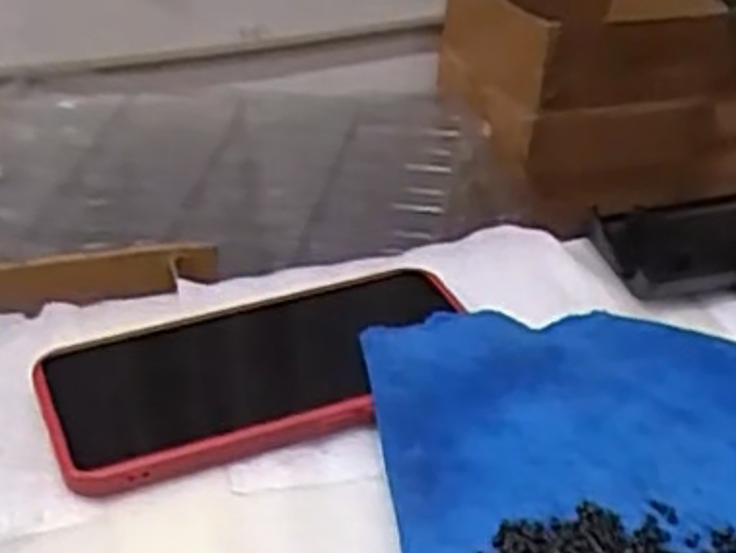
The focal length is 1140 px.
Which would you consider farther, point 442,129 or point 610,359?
point 442,129

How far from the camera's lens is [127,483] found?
37.9 cm

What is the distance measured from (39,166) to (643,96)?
33.37 inches

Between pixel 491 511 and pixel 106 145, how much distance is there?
1263 millimetres

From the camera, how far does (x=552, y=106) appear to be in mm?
1584

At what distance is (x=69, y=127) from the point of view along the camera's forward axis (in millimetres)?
1543

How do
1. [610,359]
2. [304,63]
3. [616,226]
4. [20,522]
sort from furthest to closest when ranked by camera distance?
[304,63] → [616,226] → [610,359] → [20,522]

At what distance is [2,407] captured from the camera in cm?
42.1

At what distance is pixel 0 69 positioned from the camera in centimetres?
162.3

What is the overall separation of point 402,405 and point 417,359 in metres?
0.03

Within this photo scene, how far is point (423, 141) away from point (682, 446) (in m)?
1.15

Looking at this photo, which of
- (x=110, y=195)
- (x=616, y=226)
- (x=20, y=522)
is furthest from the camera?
(x=110, y=195)

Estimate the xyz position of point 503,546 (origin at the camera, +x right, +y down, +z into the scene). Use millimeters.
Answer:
(43, 85, 356)

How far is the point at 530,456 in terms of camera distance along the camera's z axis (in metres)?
0.39

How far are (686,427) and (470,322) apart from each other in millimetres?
90

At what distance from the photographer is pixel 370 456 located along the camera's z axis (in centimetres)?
40.1

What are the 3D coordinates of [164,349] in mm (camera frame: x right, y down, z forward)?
(-79, 28, 445)

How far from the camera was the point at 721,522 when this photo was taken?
0.36 metres

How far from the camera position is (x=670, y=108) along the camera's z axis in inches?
65.57

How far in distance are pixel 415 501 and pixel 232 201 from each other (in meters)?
1.15

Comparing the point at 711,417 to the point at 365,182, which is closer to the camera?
the point at 711,417

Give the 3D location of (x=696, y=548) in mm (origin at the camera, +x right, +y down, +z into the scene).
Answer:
(104, 86, 355)

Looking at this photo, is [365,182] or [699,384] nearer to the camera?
[699,384]
